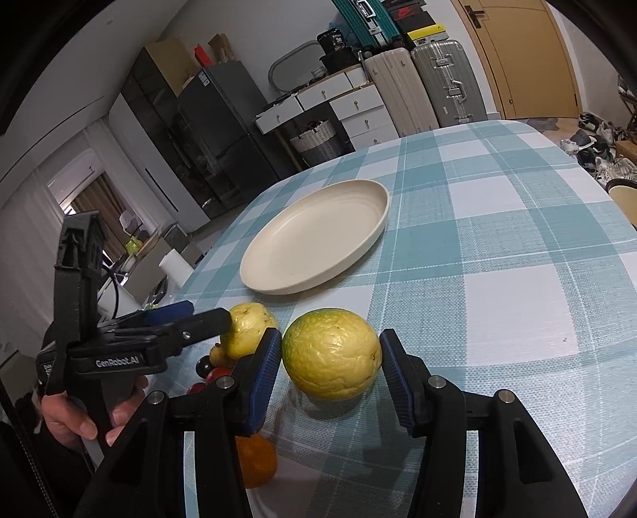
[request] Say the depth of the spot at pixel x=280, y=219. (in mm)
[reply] about 356 millimeters
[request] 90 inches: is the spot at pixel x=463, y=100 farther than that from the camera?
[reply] no
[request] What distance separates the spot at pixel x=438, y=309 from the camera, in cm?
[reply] about 15.7 centimeters
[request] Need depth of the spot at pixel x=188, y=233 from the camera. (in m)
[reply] about 3.124 meters
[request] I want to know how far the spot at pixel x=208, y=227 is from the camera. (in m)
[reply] about 2.847 meters
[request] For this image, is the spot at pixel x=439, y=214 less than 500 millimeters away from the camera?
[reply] yes
